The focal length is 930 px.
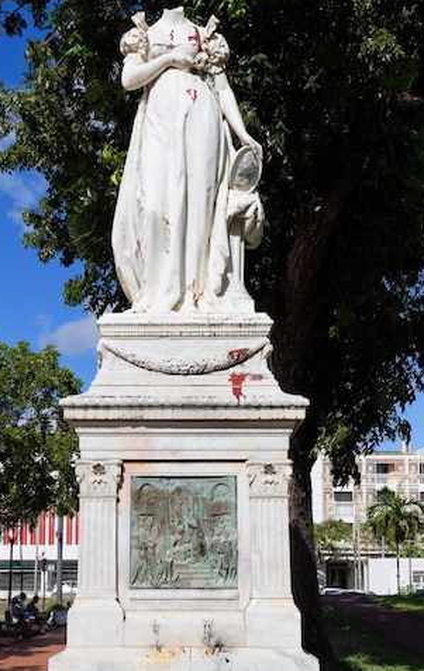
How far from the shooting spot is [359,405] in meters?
14.6

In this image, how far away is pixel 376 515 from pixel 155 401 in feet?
188

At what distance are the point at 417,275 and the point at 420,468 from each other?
185ft

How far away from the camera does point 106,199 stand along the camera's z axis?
12383 millimetres

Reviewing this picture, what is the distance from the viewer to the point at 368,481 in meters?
67.2

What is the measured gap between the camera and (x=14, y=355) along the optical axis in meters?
25.2

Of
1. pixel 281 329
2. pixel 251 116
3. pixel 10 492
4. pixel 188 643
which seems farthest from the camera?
pixel 10 492

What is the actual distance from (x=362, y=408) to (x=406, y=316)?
156 centimetres

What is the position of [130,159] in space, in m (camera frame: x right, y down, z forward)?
(-0.66, -1.41, 7.52)

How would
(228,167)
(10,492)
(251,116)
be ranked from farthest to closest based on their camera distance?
(10,492), (251,116), (228,167)

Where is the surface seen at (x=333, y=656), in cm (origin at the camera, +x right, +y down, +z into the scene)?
(168, 444, 1282)

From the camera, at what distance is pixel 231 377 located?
6492mm

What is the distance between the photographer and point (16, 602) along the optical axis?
25.5 meters

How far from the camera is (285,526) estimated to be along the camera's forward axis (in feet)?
20.4

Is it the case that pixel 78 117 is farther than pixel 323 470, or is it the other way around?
pixel 323 470

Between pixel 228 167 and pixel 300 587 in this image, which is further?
pixel 300 587

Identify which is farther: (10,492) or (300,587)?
(10,492)

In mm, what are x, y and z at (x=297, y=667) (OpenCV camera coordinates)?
(540, 2084, 5800)

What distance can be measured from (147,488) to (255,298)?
716cm

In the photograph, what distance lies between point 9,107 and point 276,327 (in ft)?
19.0

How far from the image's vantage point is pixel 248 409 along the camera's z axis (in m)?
6.25

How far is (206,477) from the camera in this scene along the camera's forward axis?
627 cm

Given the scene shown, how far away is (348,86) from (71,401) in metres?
5.94
